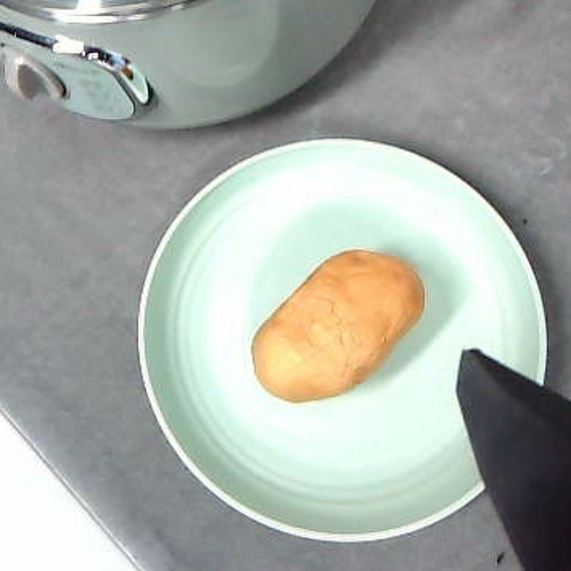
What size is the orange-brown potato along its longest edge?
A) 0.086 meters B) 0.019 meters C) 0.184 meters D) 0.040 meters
A
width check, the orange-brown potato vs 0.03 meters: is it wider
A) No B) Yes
B
